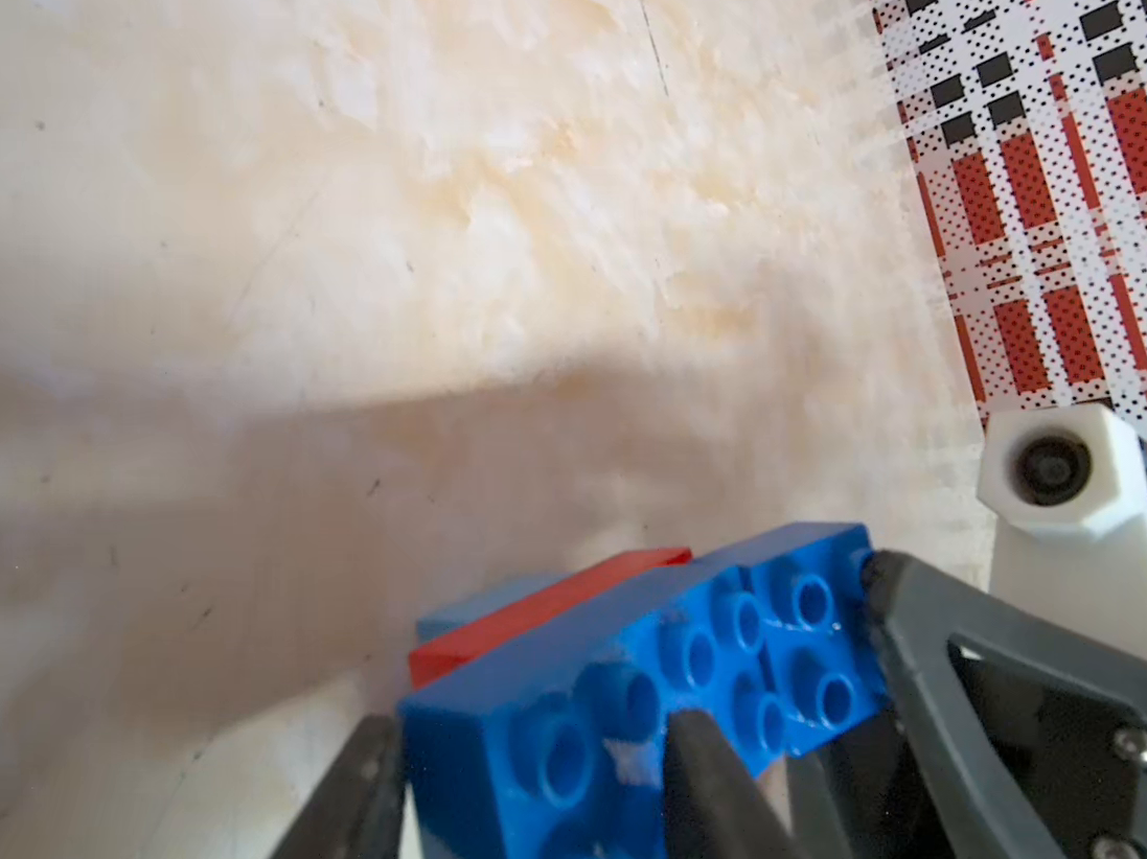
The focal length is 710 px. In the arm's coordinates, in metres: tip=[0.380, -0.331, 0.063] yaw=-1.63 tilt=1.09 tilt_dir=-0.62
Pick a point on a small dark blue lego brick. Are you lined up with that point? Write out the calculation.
Small dark blue lego brick: pixel (731, 634)
Spot straight below the gripper: (529, 749)
Error right in the picture ≈ 0.032 m
Error up in the picture ≈ 0.014 m
Picture right, in the arm's axes = (cos(yaw), sin(yaw)) = (cos(-1.63), sin(-1.63)) = (-0.059, -0.998)
Picture up, in the arm's axes = (-sin(yaw), cos(yaw)) = (0.998, -0.059)
Move = error right × picture right + error up × picture up = 0.032 × (-0.059, -0.998) + 0.014 × (0.998, -0.059) = (0.012, -0.033) m
Goal = tip + move = (0.380, -0.331) + (0.012, -0.033) = (0.392, -0.364) m
Distance to move = √(0.012² + (-0.033)²) = 0.035 m
Lined up (within 0.02 m)? 0.035 ≥ 0.02, so no
